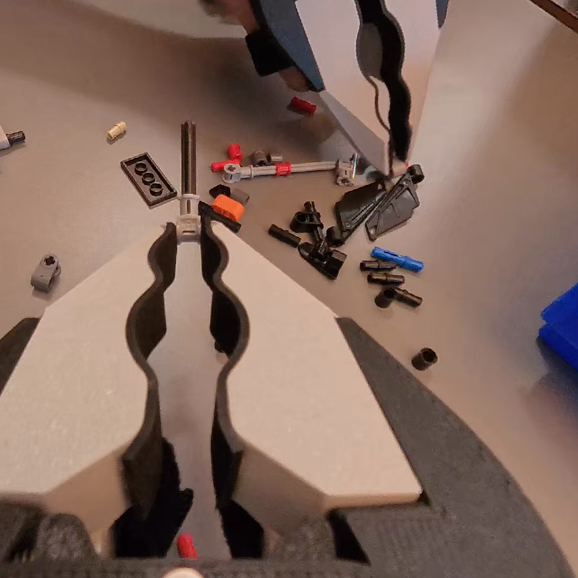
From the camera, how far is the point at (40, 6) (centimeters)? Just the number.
29
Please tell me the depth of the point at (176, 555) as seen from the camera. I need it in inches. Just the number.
6
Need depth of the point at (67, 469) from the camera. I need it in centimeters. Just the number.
6
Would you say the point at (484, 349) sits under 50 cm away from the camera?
yes
